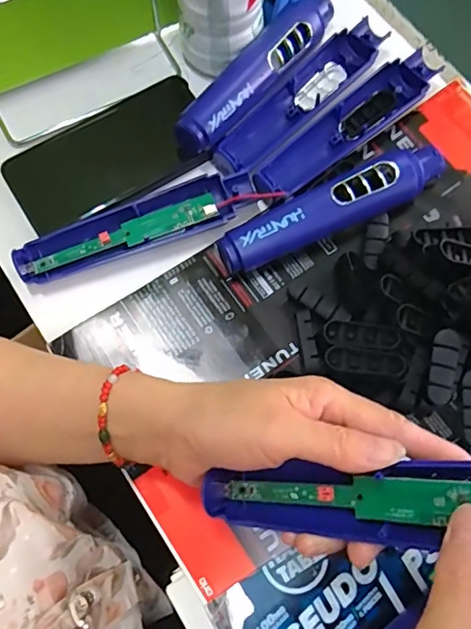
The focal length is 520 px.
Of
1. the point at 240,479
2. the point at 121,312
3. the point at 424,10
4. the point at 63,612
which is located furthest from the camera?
the point at 424,10

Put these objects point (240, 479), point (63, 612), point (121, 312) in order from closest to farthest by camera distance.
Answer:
point (63, 612), point (240, 479), point (121, 312)

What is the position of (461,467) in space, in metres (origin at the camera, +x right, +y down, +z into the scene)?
(0.098, 0.066, 0.222)

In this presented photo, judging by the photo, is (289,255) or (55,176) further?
(55,176)

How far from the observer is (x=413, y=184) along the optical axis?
1.229 ft

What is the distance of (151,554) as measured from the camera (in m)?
0.423

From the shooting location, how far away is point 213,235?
37.5 cm

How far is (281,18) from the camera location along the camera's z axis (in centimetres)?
40.8

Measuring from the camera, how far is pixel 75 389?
0.286m

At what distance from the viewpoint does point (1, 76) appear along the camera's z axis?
1.316ft

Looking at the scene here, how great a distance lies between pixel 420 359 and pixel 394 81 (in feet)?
0.727

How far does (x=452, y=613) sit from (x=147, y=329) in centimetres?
24.2

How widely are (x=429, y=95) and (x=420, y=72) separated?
0.062 ft

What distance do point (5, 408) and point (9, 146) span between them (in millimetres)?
208

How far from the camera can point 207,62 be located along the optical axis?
410 mm

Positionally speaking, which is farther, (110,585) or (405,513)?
(110,585)

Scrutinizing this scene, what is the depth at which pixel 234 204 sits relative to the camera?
369 mm

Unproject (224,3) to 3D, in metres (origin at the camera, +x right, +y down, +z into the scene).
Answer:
(-0.008, -0.212, 0.356)

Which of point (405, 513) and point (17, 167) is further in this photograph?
point (17, 167)

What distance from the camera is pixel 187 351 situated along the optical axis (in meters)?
0.354

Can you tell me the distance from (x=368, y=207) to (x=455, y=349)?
4.53 inches

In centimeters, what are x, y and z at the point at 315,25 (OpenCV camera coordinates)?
(6.4, -23.2, 42.1)

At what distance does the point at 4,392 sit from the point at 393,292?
0.823ft
